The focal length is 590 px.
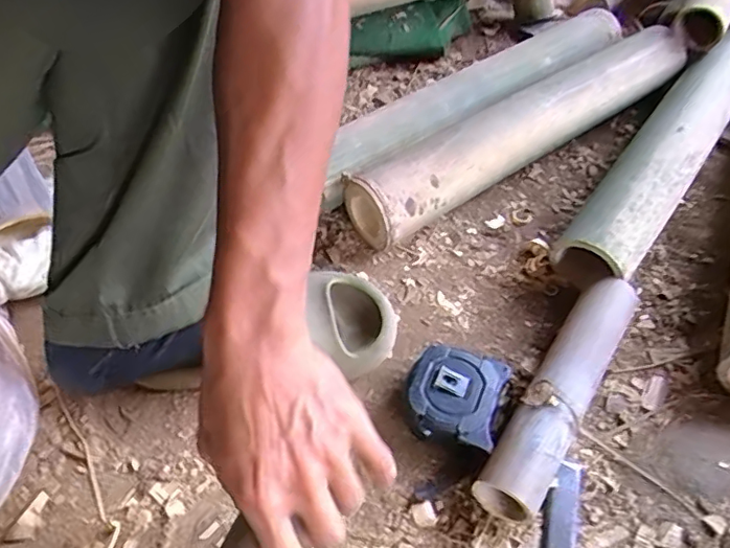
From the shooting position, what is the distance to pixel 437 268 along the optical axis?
0.610 meters

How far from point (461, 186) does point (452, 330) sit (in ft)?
0.524

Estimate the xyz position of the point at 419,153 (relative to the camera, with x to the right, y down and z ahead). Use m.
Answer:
(0.057, -0.126, 0.611)

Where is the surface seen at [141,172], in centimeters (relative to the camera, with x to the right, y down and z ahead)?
(-15.1, -6.9, 39.7)

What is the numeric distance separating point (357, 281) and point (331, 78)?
268 mm

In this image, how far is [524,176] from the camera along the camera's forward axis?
698 mm

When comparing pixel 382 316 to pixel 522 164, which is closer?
pixel 382 316

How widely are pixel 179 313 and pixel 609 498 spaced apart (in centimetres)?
37.0

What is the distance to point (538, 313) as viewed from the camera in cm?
58.5

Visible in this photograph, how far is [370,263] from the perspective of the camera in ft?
2.021

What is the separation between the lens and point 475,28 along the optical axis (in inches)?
35.29

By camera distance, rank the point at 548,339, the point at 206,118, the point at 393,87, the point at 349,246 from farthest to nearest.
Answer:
the point at 393,87 → the point at 349,246 → the point at 548,339 → the point at 206,118

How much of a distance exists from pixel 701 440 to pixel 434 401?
0.227 meters

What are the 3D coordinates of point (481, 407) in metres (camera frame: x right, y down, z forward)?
(0.095, 0.108, 0.477)

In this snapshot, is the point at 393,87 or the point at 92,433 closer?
the point at 92,433

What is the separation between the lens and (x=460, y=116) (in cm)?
66.7

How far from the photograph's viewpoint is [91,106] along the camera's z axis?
360 millimetres

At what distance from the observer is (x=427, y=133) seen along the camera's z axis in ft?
2.161

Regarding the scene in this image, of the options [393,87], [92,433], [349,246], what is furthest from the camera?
[393,87]

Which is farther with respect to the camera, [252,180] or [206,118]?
[206,118]

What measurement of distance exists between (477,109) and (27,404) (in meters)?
0.530

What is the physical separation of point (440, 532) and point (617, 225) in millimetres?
329

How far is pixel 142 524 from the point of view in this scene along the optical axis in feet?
1.465
